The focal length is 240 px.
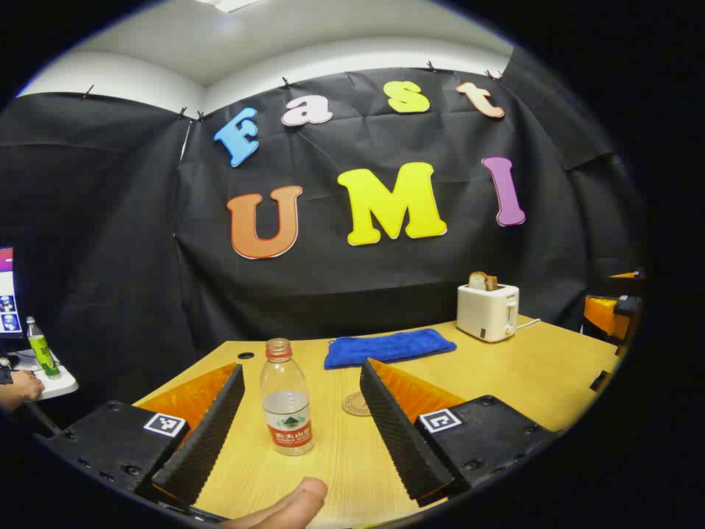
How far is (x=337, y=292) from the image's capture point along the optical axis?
75.1 cm

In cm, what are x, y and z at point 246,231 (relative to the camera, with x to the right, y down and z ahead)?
(-37.7, -13.7, 77.5)

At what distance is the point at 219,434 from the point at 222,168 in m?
1.064

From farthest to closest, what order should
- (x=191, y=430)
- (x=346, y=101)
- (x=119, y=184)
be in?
(x=346, y=101) → (x=119, y=184) → (x=191, y=430)

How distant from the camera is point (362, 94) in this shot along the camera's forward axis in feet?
2.672

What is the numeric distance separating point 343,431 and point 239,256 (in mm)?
707

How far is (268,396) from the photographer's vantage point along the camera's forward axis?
20.7 centimetres

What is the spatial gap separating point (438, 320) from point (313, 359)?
45.8 centimetres

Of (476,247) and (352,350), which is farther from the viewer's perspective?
(476,247)

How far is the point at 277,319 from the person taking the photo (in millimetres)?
765

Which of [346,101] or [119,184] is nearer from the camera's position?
[119,184]

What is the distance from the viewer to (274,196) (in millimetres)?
798

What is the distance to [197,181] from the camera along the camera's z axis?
78.8 cm

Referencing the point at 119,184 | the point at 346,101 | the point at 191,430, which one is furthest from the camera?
the point at 346,101

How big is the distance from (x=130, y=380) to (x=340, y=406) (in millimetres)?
773

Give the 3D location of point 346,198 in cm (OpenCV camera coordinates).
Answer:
(-1.3, -25.4, 77.6)

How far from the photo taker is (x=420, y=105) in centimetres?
77.0

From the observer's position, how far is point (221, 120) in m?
0.849

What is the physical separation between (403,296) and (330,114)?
87.1 cm

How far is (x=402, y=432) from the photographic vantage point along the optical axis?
0.240 feet

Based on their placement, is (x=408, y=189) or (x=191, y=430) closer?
(x=191, y=430)

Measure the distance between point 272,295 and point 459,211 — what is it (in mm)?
725

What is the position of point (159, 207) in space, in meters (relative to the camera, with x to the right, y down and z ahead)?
(-0.761, -0.275, 0.687)
